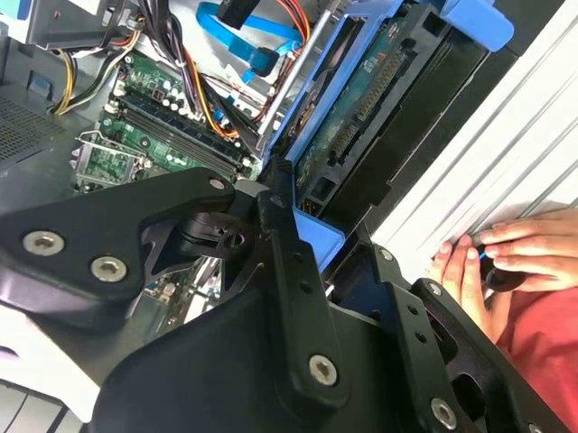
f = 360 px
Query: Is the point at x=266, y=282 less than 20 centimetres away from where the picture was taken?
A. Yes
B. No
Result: A
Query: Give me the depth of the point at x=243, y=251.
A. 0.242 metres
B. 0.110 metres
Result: B
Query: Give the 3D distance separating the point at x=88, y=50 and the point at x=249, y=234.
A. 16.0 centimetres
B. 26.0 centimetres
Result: B
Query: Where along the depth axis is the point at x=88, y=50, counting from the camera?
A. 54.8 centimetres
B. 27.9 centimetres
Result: B
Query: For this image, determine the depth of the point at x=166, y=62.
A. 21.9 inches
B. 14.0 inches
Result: B
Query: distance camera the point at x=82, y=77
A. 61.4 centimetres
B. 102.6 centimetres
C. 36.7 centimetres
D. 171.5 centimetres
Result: C
